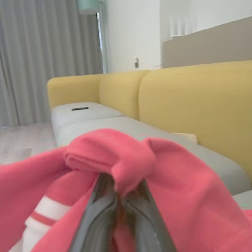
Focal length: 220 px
I'm trying to tell which is farther from the camera, the point at <137, 58> or the point at <32, 111>.
A: the point at <32, 111> B: the point at <137, 58>
A
please estimate depth for the point at <236, 18>
A: 1.51 m B: 2.40 m
A
Please report the distance between the lens and the point at <93, 4>.
A: 1.39 m B: 2.99 m C: 0.65 m D: 6.41 m
B
depth from camera for the point at <34, 124>
A: 1.64 m B: 7.10 m C: 3.41 m
C
What's the straight distance from the point at <93, 4> over to the point at <231, 6>?
A: 1.25 m B: 1.99 m
B
Estimate the camera's range to the point at <182, 28>.
A: 1.27 m B: 1.89 m
B
Using depth, how far is the point at <182, 28> from the point at <32, 111>?
A: 4.36 m B: 2.58 m C: 1.52 m
B
How far from the camera would you say the point at <231, 6> is?
A: 0.33 m B: 0.15 m C: 1.54 m D: 0.71 m
C
